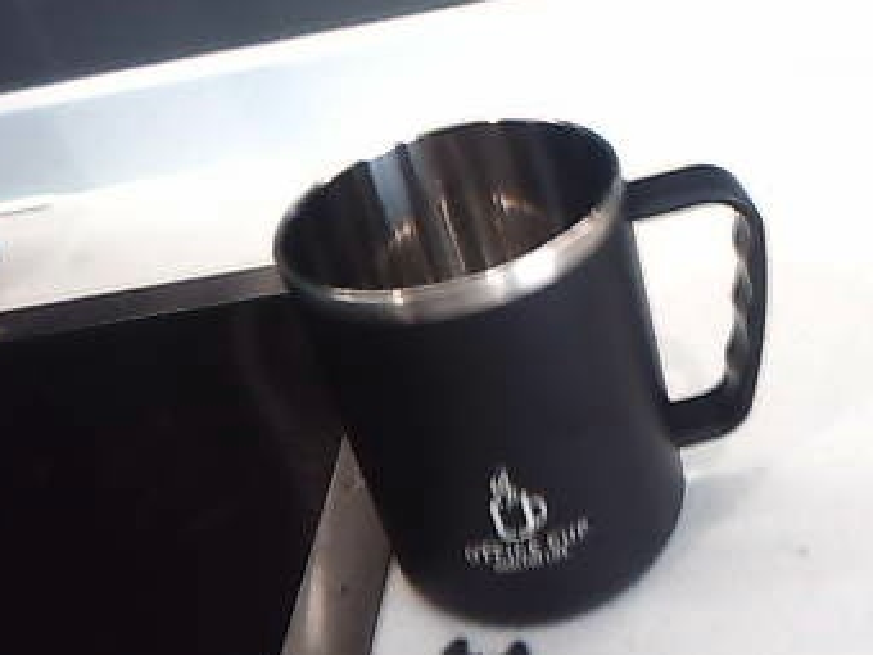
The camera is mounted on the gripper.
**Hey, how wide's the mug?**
11.1 centimetres

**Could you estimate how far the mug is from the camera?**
25.5 centimetres

